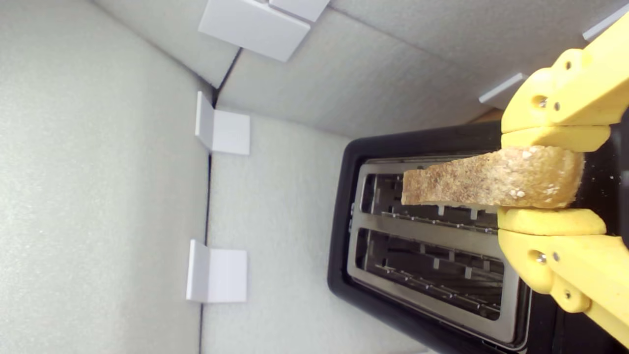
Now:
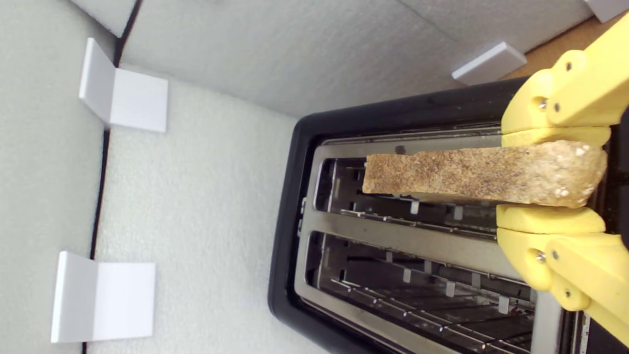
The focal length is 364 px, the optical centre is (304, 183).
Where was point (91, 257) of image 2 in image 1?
[205, 245]
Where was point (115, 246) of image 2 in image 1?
[220, 238]
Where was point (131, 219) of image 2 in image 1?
[229, 219]
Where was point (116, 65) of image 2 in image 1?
[214, 107]
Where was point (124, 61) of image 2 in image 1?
[219, 103]
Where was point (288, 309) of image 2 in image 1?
[342, 286]
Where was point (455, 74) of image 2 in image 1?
[481, 99]
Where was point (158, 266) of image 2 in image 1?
[248, 253]
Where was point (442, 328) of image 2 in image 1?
[452, 295]
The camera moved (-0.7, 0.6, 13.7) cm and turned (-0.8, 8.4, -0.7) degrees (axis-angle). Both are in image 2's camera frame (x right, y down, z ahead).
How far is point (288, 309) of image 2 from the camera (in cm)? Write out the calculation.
Match in image 1: (342, 286)
Lens distortion: small
Corrected for the turn = (342, 286) rotated by (0.8, -8.4, 0.7) degrees = (287, 280)
Disparity in y = 280 − 309 = -29 px
Pixels from centre = 280 − 183 = 97 px
Depth = (focal length × move down − pixels from centre × move ahead) ÷ disparity = (364 × 0.6 − 97 × 13.7) ÷ (-29) = (218.4 − 1328.9) ÷ (-29) = -1110.5 ÷ (-29) = 38.3 cm
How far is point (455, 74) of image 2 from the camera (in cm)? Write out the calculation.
Match in image 1: (481, 99)
Lens distortion: small
Corrected for the turn = (481, 99) rotated by (0.8, -8.4, 0.7) degrees = (420, 100)
Disparity in x = 420 − 455 = -35 px
Pixels from centre = 420 − 304 = 116 px
Depth = (focal length × move right − pixels from centre × move ahead) ÷ disparity = (364 × (-0.7) − 116 × 13.7) ÷ (-35) = (-254.8 − 1589.2) ÷ (-35) = -1844 ÷ (-35) = 52.7 cm
